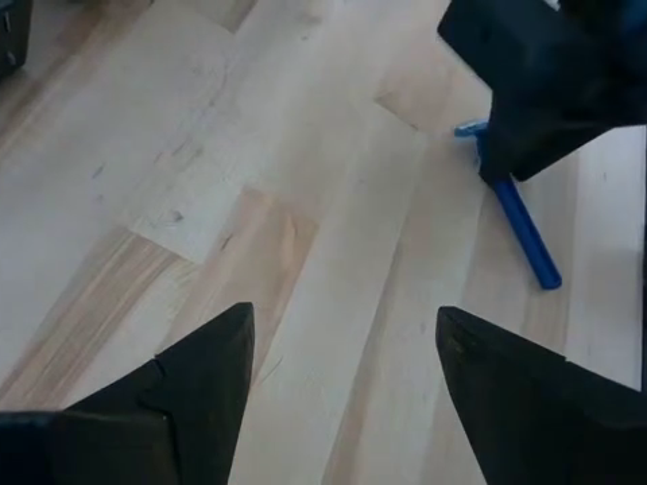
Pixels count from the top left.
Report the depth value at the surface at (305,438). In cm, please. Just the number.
19.1

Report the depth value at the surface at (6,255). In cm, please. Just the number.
16.7

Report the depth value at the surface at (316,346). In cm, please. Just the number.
20.5

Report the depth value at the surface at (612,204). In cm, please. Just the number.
33.0

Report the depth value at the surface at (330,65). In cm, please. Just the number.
26.5

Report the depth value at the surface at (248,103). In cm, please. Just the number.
23.4

